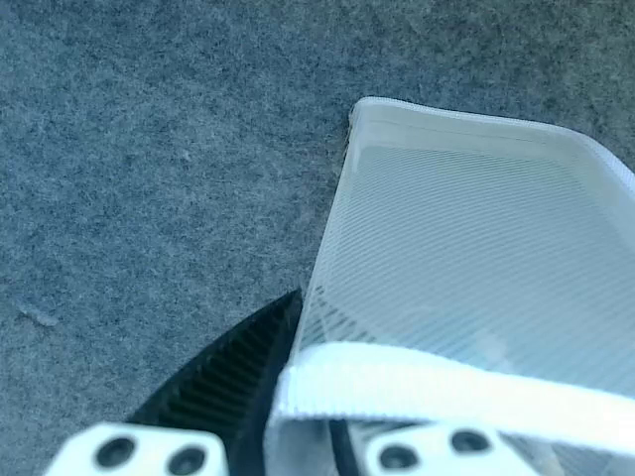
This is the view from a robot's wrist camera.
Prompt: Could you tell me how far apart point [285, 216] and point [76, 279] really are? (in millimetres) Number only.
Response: 126

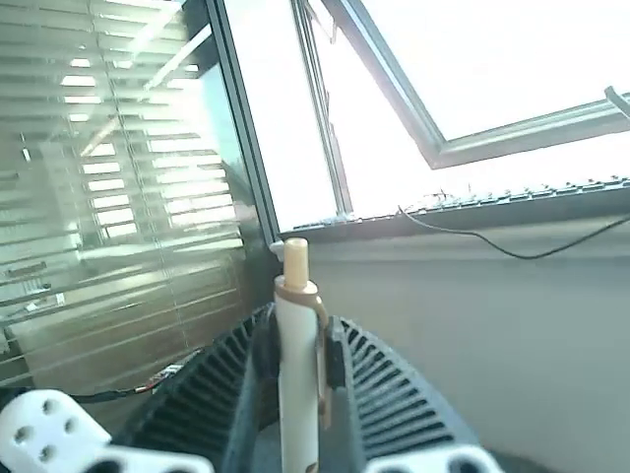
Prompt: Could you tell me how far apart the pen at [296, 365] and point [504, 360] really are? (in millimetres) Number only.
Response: 418

